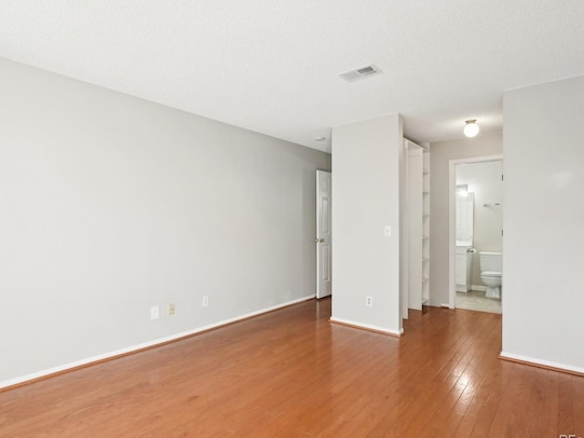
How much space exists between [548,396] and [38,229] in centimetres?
404

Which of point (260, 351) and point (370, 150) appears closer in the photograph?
point (260, 351)

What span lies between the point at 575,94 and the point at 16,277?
468 centimetres

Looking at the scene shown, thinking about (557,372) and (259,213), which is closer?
(557,372)

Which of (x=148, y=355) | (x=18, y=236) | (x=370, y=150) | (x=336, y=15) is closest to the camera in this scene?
(x=336, y=15)

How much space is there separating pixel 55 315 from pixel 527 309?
4.01 metres

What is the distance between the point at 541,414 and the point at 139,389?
2.79 m

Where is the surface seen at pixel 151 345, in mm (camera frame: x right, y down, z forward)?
(-1408, 1271, 3593)

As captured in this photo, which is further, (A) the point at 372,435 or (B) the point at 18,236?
(B) the point at 18,236

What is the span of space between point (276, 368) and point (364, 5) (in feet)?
9.06

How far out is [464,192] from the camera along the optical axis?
7.02 meters

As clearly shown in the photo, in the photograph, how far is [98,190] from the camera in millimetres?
3201

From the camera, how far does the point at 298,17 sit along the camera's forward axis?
2148 millimetres

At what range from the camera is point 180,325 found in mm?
3897

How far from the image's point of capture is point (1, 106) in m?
2.63

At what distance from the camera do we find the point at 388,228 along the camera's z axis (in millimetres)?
4132

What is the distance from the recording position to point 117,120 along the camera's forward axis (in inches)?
131

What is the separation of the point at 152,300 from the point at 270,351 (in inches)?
50.8

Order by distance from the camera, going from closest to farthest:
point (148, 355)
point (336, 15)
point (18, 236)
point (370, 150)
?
point (336, 15) < point (18, 236) < point (148, 355) < point (370, 150)

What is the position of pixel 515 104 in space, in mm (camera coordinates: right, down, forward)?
(2011, -1036, 3307)

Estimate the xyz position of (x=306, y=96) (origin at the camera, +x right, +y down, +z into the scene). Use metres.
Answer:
(0.13, -1.19, 3.51)

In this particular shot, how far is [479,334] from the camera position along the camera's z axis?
405 centimetres

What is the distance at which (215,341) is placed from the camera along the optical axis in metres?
3.81
